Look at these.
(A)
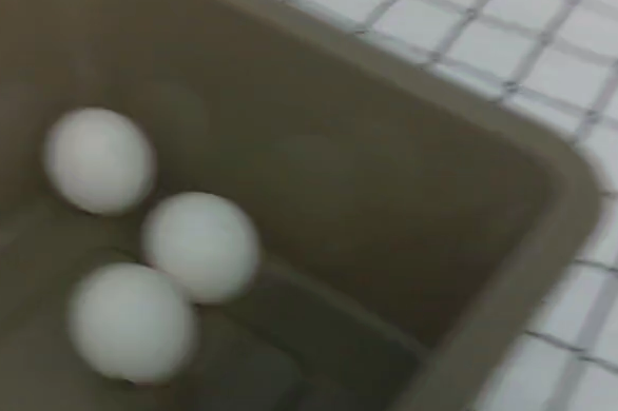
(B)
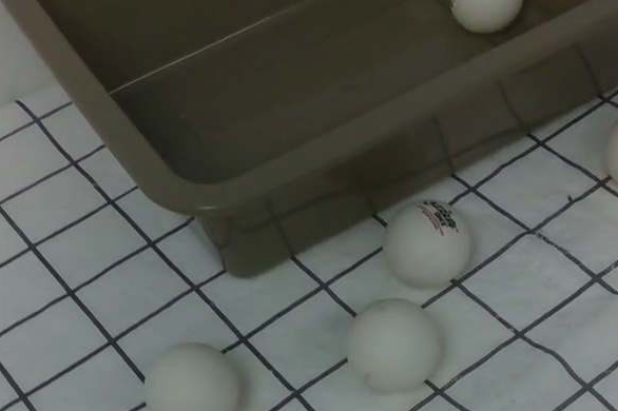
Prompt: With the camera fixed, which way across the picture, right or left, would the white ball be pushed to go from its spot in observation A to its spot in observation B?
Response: right

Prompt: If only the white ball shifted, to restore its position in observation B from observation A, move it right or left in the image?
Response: right

